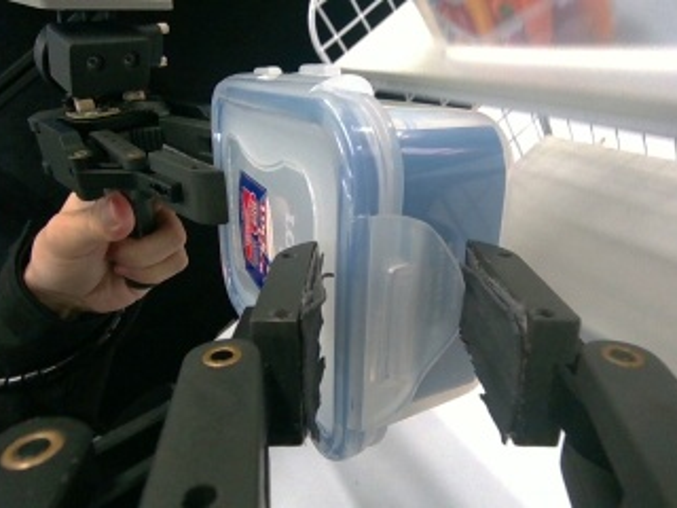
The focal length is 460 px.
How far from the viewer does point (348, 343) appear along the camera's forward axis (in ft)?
0.315

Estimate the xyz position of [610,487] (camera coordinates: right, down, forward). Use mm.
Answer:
(36, 31, 59)

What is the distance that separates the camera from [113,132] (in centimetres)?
23.4

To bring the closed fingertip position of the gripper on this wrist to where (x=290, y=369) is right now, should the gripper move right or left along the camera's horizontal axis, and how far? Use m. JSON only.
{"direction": "left", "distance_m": 0.020}

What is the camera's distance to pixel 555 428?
7.5 centimetres

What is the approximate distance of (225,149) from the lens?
0.190 metres

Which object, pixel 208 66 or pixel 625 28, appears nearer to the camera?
pixel 625 28

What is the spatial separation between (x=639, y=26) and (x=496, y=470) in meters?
0.256

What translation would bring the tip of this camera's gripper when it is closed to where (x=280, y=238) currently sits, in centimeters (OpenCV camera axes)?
(-3.1, -1.2, 4.0)

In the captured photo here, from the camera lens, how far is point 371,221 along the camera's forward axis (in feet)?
0.299

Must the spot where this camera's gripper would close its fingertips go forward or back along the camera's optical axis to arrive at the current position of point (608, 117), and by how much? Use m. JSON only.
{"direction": "forward", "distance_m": 0.039}

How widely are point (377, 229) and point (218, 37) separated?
1.157 meters

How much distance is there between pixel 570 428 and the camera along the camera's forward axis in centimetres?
6.8

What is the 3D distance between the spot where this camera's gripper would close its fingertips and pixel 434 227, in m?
0.019

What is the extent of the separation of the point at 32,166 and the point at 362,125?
117.9 cm

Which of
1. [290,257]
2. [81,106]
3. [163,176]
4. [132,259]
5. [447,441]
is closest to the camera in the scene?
[290,257]

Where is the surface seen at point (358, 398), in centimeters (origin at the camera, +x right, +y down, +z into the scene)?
(0.4, 3.1, 9.9)

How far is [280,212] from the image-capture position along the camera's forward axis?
148mm

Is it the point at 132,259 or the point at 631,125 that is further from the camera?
the point at 132,259

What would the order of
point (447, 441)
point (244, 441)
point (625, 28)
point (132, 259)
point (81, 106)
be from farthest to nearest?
point (447, 441) > point (132, 259) > point (81, 106) > point (625, 28) > point (244, 441)

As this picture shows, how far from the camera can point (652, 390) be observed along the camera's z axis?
60 millimetres

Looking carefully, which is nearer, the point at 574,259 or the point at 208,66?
the point at 574,259

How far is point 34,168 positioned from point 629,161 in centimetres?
114.4

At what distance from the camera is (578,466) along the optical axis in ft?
0.214

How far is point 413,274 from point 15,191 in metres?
1.209

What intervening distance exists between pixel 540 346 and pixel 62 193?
4.023ft

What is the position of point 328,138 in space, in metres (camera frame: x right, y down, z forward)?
(-0.002, -0.024, 0.097)
